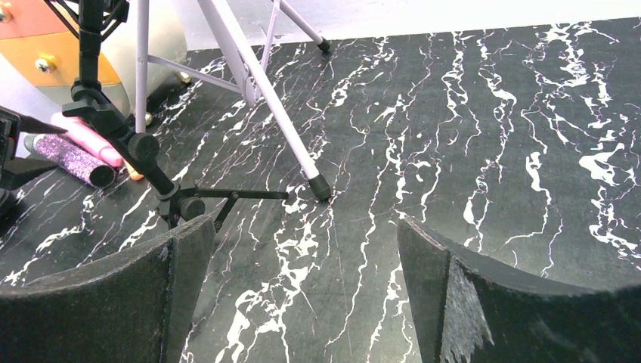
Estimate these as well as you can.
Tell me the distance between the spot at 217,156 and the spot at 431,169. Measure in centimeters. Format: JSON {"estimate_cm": 28.9}
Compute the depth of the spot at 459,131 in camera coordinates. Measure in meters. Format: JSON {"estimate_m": 0.383}
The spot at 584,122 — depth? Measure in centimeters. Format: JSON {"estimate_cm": 34.8}
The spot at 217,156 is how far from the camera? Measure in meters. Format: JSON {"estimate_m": 0.463}
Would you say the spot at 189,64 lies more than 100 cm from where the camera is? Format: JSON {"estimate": false}
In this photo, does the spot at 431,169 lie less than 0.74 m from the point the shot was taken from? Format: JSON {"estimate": true}
